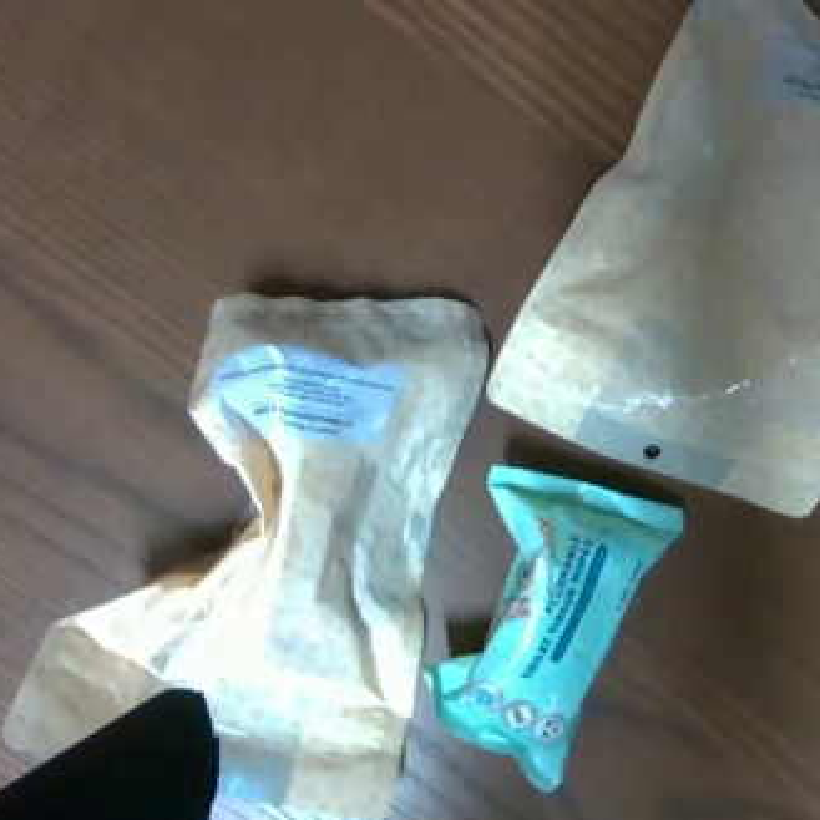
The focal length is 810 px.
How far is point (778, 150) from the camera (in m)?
0.319
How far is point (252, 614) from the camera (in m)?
0.310
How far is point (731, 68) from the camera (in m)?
0.329
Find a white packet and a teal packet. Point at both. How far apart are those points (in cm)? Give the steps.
White packet: at (806, 145), depth ≈ 31.5 cm
Teal packet: at (594, 534), depth ≈ 32.5 cm
Gap in the image plane ≈ 17.4 cm
Depth gap = 32.5 - 31.5 = 1.0 cm
Total distance = √(gap in the image plane² + depth gap²) = √(17.4² + 1.0²) = 17.4 cm
